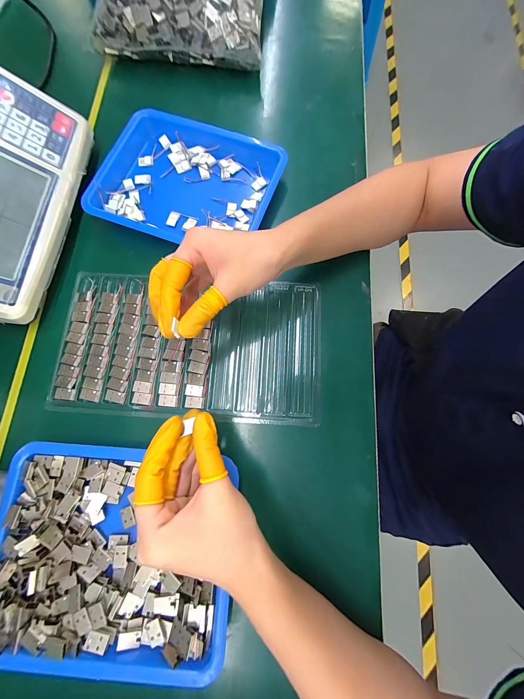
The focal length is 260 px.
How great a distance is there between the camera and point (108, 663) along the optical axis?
0.209m

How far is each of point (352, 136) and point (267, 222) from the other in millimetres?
169

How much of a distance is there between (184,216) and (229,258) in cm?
16.8

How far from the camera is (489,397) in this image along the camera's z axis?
22.3 cm

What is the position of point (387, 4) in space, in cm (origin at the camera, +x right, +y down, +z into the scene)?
(64.7, -178.6, 132.0)

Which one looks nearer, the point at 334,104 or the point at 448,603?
the point at 334,104

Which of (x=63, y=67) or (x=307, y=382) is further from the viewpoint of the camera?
(x=63, y=67)

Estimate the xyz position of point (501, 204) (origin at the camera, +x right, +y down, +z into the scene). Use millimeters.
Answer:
(201, -122, 215)

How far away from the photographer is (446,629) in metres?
0.825

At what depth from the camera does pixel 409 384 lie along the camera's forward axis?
1.264 ft

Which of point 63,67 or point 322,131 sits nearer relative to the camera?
point 322,131

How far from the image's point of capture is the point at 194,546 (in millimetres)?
160

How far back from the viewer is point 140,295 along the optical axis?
11.68 inches

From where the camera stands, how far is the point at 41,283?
281 millimetres

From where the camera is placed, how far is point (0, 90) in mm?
274

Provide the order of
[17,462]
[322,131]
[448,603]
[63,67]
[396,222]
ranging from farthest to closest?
[448,603], [63,67], [322,131], [396,222], [17,462]

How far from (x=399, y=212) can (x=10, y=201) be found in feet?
1.381

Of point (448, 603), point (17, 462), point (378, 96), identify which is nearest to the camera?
point (17, 462)

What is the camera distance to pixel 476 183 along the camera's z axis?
0.233 metres

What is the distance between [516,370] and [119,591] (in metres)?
0.388

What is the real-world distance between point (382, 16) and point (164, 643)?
98.14 inches

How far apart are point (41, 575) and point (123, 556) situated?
66 millimetres

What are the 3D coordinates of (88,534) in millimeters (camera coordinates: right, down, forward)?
(-164, 175, 242)
